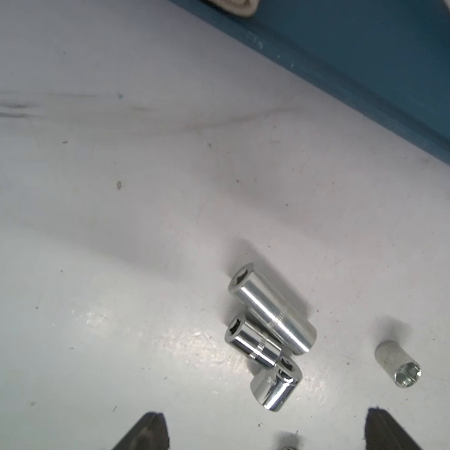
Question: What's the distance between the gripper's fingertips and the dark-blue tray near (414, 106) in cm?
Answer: 13.8

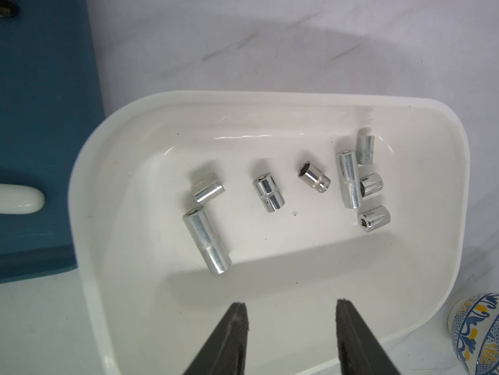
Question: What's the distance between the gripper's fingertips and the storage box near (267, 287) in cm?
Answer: 10.7

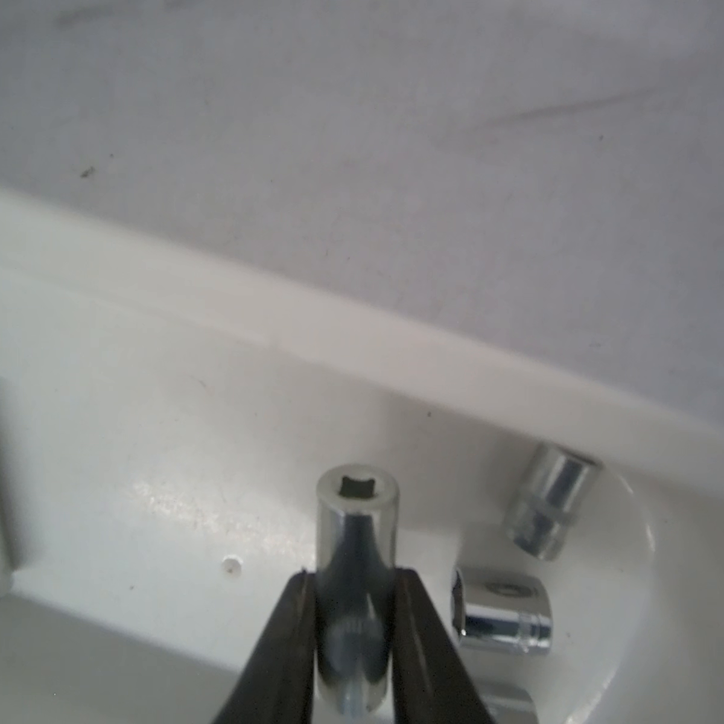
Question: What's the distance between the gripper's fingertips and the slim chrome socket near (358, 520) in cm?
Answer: 3.0

